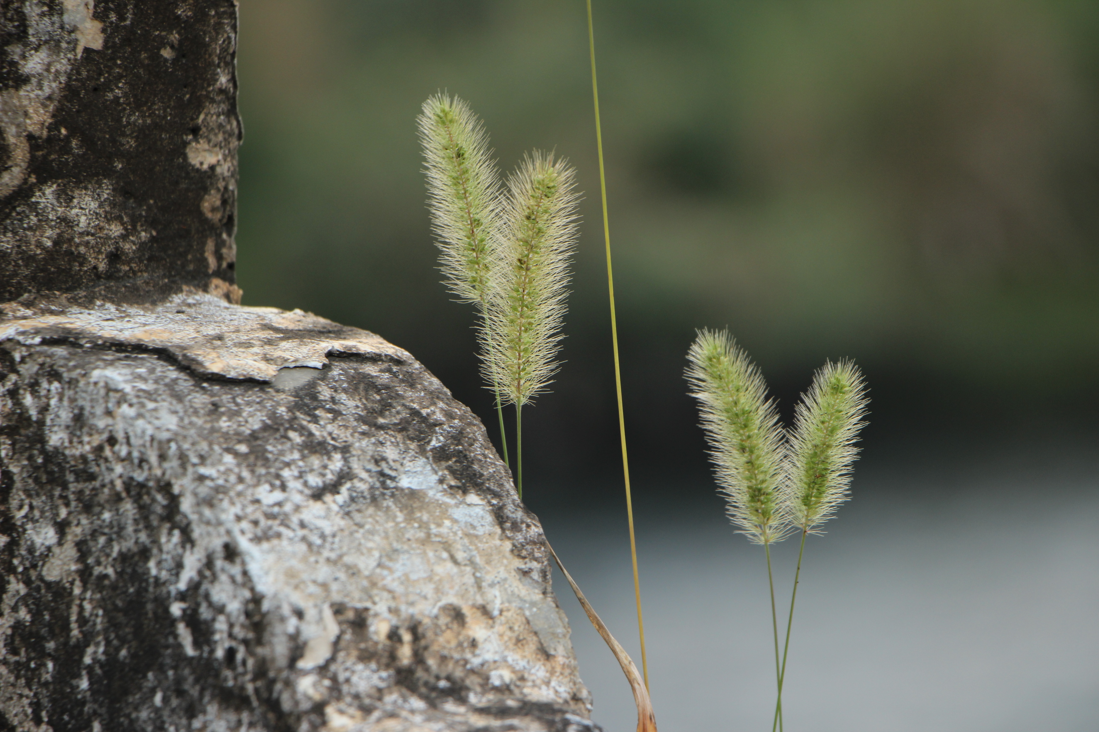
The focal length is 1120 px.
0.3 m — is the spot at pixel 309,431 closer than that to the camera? Yep.
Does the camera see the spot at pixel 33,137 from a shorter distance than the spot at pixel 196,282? Yep.
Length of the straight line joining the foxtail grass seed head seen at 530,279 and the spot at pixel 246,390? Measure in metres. Approximately 0.06 m.
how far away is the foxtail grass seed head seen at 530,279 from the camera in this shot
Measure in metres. Approximately 0.23 m.
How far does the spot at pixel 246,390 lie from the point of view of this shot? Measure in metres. Approximately 0.21 m.
